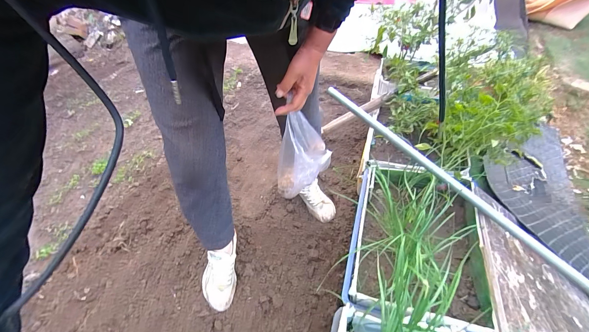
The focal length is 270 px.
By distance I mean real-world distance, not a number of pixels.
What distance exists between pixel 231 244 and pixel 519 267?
31.66 inches

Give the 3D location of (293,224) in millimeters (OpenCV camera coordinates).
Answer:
(-6, 222, 1034)

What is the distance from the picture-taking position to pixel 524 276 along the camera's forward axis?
2.264 ft

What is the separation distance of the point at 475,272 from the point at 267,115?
1206 mm

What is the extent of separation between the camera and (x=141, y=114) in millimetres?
1650

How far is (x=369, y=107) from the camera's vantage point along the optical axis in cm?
114.7

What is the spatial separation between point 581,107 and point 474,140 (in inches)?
47.08

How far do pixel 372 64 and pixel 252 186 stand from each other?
1266mm

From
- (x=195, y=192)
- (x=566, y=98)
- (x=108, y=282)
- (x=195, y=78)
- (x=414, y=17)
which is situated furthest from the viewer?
(x=566, y=98)

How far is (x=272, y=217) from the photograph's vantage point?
106.3cm

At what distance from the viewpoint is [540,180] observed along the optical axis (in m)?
1.12

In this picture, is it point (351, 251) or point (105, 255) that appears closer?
point (351, 251)

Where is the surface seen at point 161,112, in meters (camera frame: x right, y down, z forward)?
(-0.261, -0.105, 0.527)

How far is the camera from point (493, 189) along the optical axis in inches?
39.64

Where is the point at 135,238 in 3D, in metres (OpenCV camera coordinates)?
(-0.610, 0.277, 1.033)

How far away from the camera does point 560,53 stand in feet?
6.73

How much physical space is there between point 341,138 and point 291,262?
2.245 feet

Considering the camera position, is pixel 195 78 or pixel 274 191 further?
pixel 274 191

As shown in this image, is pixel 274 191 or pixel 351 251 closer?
pixel 351 251

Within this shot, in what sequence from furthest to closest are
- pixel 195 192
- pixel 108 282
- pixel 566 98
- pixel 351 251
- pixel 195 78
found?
pixel 566 98 → pixel 108 282 → pixel 351 251 → pixel 195 192 → pixel 195 78

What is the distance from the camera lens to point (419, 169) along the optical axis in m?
0.85

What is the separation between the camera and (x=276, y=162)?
129.4cm

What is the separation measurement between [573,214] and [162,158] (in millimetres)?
1765
